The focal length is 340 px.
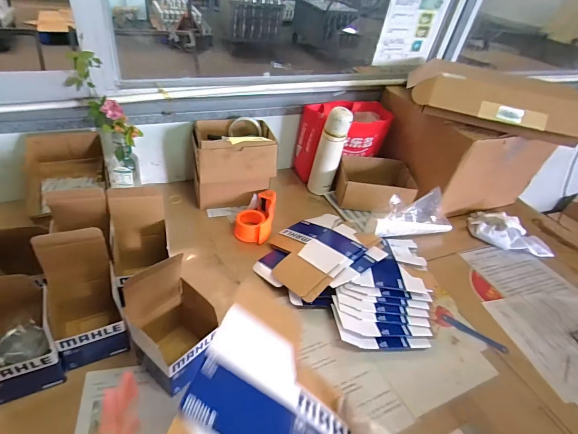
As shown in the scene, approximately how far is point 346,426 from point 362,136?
2.515 feet

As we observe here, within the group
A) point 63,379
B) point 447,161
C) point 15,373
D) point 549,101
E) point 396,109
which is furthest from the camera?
point 396,109

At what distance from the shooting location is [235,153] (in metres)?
0.775

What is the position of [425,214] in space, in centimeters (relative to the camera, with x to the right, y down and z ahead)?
(34.7, -0.6, 90.4)

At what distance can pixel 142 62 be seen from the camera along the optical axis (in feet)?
6.035

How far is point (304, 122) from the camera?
3.117 feet

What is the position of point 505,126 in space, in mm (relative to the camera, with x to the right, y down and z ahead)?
(482, -202, 804)

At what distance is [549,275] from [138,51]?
2.035 m

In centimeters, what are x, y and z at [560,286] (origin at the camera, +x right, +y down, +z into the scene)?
(60.4, 15.5, 81.6)

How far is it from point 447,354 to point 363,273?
207 millimetres

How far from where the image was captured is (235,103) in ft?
2.831

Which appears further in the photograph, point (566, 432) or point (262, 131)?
point (262, 131)

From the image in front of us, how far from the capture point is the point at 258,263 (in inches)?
29.43

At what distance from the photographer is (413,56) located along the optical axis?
39.16 inches

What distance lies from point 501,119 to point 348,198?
0.371 m

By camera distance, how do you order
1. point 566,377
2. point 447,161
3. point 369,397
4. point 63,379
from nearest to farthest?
point 63,379 → point 369,397 → point 566,377 → point 447,161

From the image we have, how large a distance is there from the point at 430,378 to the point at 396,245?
304mm

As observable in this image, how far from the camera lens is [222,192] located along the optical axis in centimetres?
84.4

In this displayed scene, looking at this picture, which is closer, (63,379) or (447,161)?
(63,379)

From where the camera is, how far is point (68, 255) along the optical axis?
0.492 metres

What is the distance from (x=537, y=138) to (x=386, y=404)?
648 millimetres

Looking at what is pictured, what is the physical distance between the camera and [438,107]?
2.721 ft
